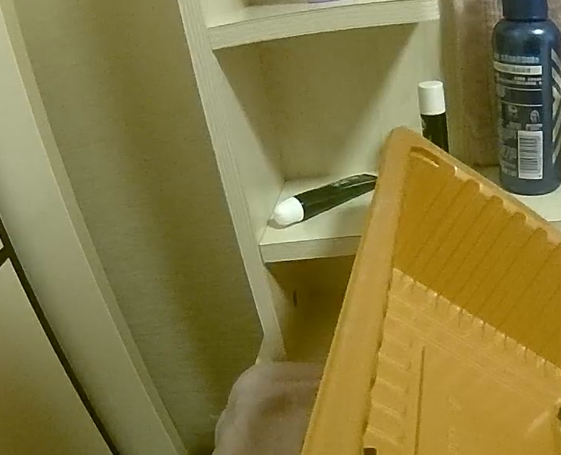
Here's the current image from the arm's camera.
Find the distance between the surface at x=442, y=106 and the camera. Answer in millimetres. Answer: Estimated at 342 mm.
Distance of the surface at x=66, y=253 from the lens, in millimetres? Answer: About 441 mm from the camera.
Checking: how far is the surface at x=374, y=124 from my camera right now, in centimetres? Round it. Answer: About 40 cm.
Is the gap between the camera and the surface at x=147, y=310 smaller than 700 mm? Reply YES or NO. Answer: YES
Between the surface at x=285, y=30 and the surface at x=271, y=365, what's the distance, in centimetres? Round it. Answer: About 22 cm apart.
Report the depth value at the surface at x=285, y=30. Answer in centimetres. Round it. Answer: I'd estimate 29 cm.
